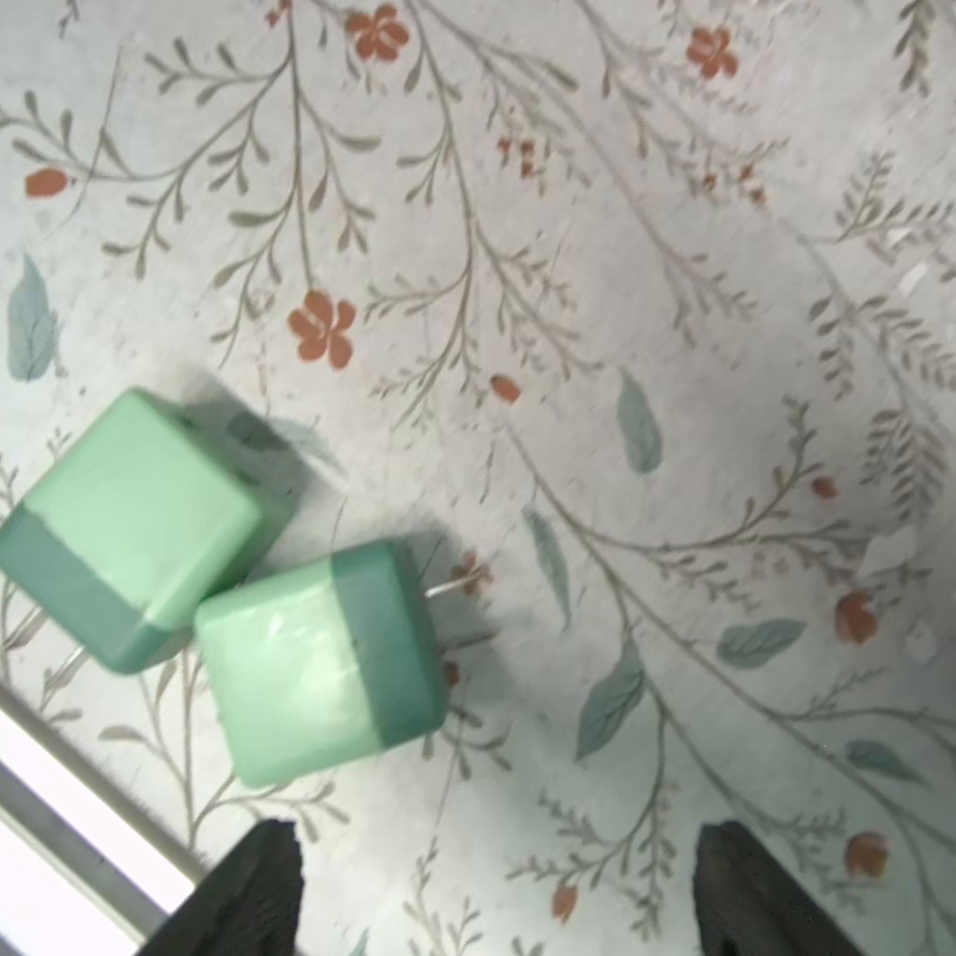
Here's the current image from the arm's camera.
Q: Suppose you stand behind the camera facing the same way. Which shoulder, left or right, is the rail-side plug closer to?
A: left
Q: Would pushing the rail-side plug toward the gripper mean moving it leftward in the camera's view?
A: no
